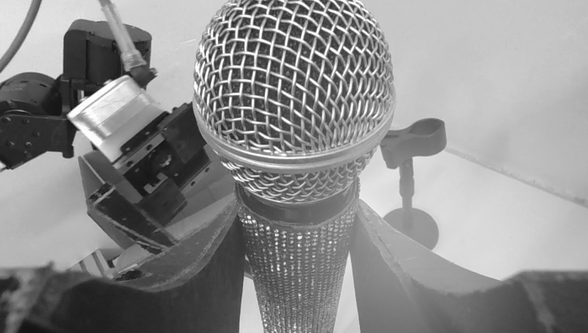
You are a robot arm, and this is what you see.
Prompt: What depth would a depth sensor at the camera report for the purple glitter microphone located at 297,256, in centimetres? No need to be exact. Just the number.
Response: 11

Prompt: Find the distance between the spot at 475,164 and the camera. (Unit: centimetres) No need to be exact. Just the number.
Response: 78

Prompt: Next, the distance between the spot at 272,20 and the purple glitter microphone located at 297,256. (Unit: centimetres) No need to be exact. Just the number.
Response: 7

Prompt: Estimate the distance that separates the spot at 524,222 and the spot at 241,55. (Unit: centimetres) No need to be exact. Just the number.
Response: 72

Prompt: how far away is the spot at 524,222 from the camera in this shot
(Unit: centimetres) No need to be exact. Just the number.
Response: 64

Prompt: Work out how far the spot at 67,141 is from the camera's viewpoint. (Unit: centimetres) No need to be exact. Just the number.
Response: 33

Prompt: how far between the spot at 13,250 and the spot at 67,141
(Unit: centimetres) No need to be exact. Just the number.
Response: 57

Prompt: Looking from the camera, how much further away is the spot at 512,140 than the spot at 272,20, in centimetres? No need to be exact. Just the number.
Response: 63

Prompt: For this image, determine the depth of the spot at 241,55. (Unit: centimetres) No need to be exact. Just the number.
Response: 8

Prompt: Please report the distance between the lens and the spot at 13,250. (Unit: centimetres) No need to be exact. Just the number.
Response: 73

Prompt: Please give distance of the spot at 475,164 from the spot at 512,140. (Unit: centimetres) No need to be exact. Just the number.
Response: 9

